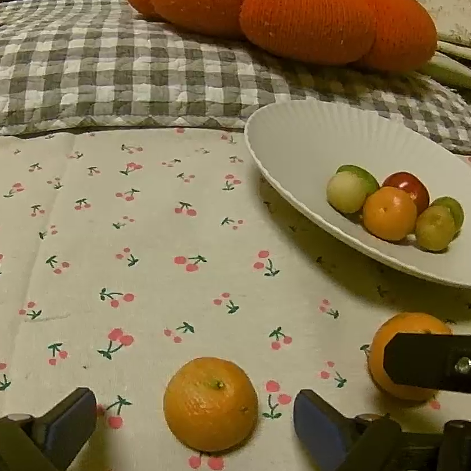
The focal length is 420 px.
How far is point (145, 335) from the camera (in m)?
0.192
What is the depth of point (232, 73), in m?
0.328
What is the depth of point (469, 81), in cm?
46.5
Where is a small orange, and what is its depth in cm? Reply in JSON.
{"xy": [391, 210], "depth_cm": 22.7}
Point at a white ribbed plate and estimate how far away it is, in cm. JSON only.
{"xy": [300, 141], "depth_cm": 28.0}
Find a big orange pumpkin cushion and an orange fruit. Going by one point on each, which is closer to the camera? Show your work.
Big orange pumpkin cushion: at (303, 10), depth ≈ 28.5 cm
Orange fruit: at (209, 397), depth ≈ 14.5 cm
Comparison: 14.5 < 28.5
Closer: orange fruit
